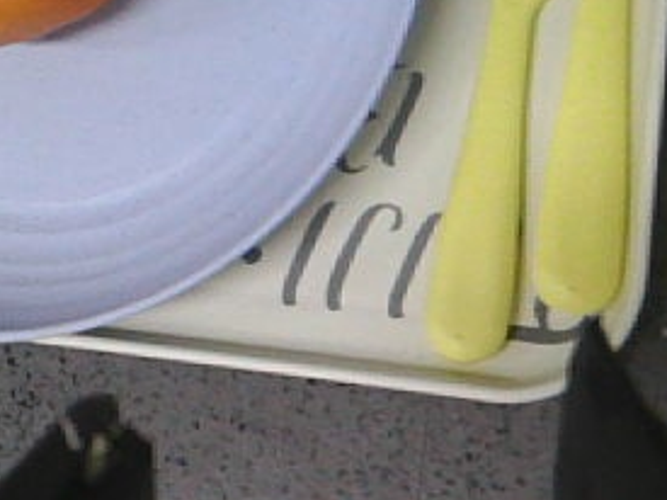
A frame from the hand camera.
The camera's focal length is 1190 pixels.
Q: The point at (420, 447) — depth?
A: ~306 mm.
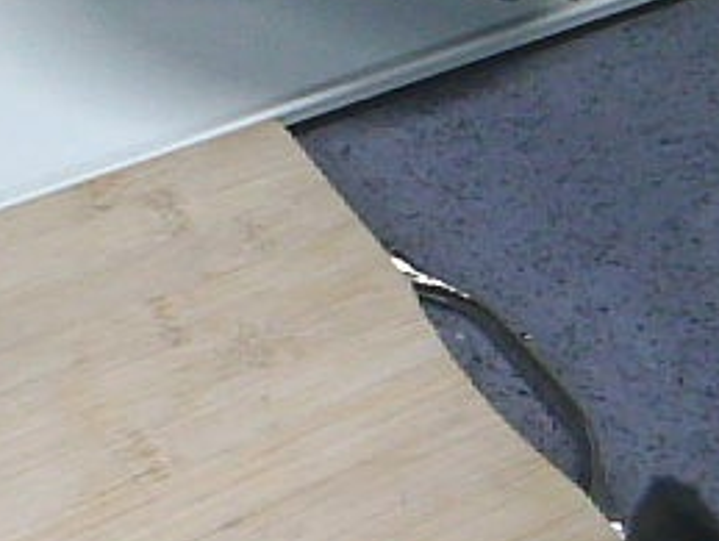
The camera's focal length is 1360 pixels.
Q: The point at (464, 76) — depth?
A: ~487 mm.
